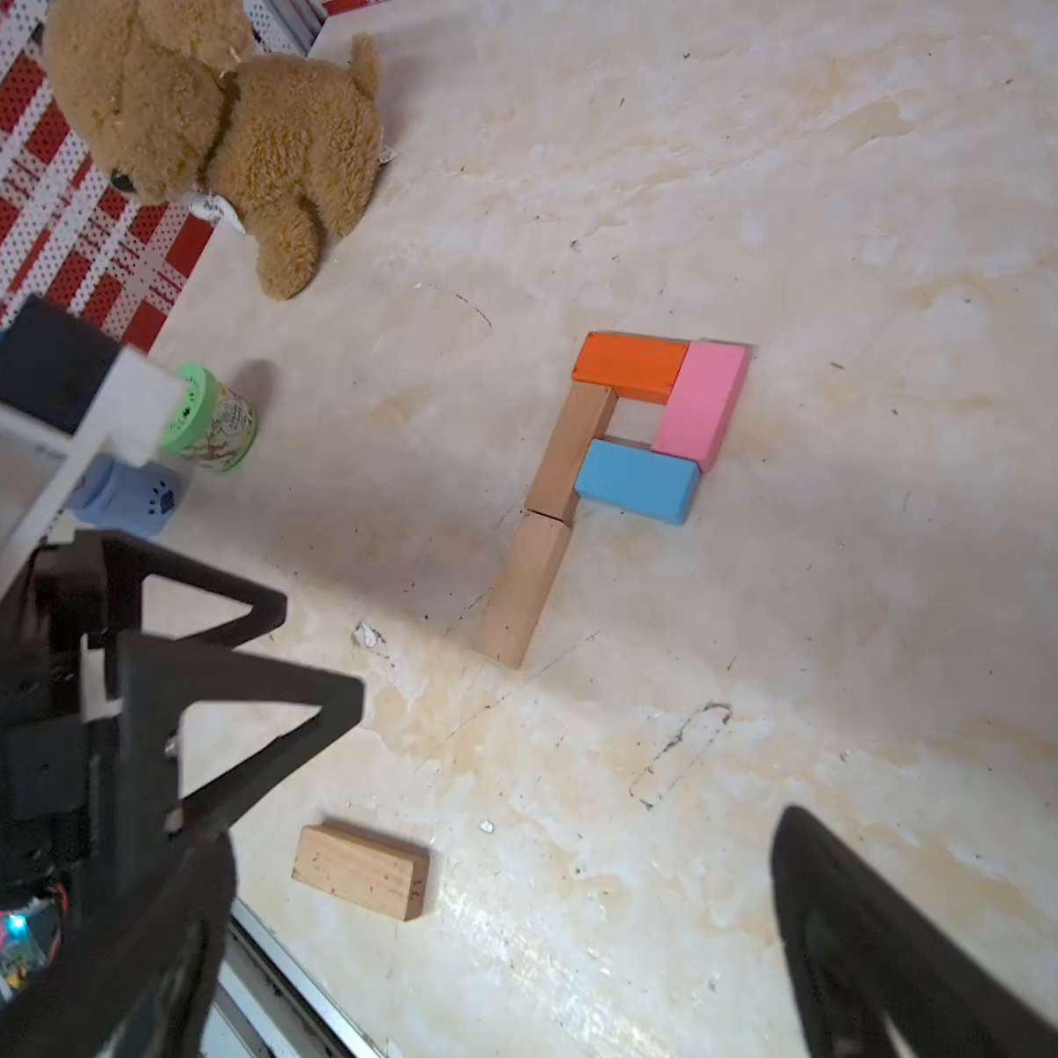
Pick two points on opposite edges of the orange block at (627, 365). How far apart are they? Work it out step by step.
Real size: about 5.7 cm
Opposite edges: (578, 357), (677, 373)
Size in the image = sqrt((677 - 578)^2 + (373 - 357)^2) = 100 px
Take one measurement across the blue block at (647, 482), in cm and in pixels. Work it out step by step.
Real size: about 5.9 cm
Opposite edges: (582, 463), (692, 495)
Size in the image = sqrt((692 - 582)^2 + (495 - 463)^2) = 115 px
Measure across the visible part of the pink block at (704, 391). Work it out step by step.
Real size: about 6.0 cm
Opposite edges: (682, 457), (722, 343)
Size in the image = sqrt((722 - 682)^2 + (457 - 343)^2) = 121 px
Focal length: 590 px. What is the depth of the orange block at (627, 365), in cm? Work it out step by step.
Depth = focal length * real size / size in the image = 590 * 5.7 / 100 = 33.6 cm
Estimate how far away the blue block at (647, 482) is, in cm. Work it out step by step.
Depth = focal length * real size / size in the image = 590 * 5.9 / 115 = 30.3 cm
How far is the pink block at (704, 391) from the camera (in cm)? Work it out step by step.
Depth = focal length * real size / size in the image = 590 * 6.0 / 121 = 29.3 cm
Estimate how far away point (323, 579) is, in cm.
39.6
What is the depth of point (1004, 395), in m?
0.253
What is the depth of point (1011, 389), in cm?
25.2
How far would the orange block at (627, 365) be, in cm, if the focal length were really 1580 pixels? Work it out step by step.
Depth = focal length * real size / size in the image = 1580 * 5.7 / 100 = 90.1 cm
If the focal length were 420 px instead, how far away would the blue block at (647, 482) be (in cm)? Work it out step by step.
Depth = focal length * real size / size in the image = 420 * 5.9 / 115 = 21.5 cm
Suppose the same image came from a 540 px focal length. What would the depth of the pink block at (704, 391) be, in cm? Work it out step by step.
Depth = focal length * real size / size in the image = 540 * 6.0 / 121 = 26.8 cm
